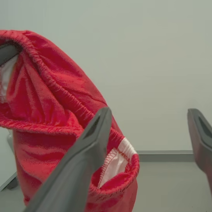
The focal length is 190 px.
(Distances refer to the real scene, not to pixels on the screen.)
How far is pixel column 2, row 27 to pixel column 170, row 211? Use a full sentence.
The real-world distance between pixel column 2, row 27 and pixel column 170, row 211 is approximately 92.1 cm.
Report the depth value at pixel column 183, row 143. Use a full sentence.
The camera depth at pixel column 183, row 143 is 75.5 cm.
Depth of pixel column 136, row 126 from the viewer? Use a full sentence.
Looking through the camera, pixel column 136, row 126 is about 79.4 cm away.
Is pixel column 2, row 27 farther from the camera than pixel column 200, row 192? Yes or no?
yes
Is it pixel column 184, row 176 or pixel column 170, row 211 that's farther from the camera? Use a full sentence.
For pixel column 184, row 176 versus pixel column 170, row 211, the deeper object is pixel column 184, row 176.
